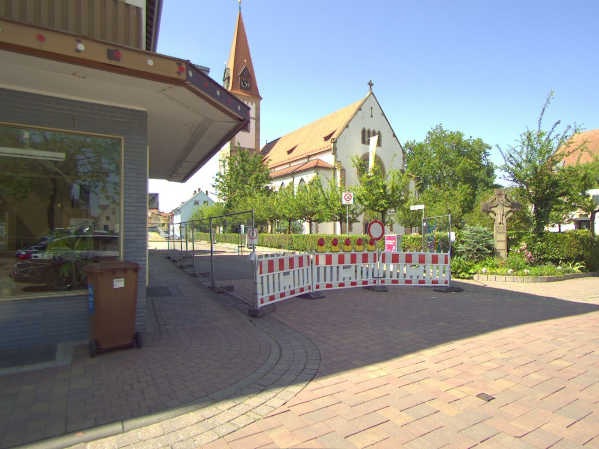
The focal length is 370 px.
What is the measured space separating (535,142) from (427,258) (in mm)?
6903

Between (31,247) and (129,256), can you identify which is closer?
(129,256)

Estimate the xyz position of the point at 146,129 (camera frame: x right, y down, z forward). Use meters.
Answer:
(-2.71, -1.62, 6.57)

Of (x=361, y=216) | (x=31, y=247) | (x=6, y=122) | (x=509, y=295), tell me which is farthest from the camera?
(x=361, y=216)

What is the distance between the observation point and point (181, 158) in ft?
29.8

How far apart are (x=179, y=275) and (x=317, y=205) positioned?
443 inches

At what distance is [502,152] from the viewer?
47.0 ft

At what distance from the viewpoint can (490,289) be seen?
1008cm

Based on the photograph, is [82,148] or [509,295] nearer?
[82,148]

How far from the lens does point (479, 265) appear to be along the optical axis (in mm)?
12719

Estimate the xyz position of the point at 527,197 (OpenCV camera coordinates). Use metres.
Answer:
(8.52, -0.97, 13.71)

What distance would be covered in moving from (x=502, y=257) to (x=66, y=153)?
12950 mm

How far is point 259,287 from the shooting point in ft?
24.0

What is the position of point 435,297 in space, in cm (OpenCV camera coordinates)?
(319, 164, 860)

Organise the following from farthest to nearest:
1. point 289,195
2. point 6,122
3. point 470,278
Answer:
point 289,195 → point 470,278 → point 6,122

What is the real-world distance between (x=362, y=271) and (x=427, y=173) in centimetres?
5271

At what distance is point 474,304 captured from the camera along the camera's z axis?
7.73 m

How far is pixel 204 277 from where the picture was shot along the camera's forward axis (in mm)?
12719

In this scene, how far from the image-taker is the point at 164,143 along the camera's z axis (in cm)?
766

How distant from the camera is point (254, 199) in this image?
125ft

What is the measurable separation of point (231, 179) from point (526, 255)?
122 feet

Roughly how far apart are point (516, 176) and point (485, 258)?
3.03m

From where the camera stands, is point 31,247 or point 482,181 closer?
point 31,247
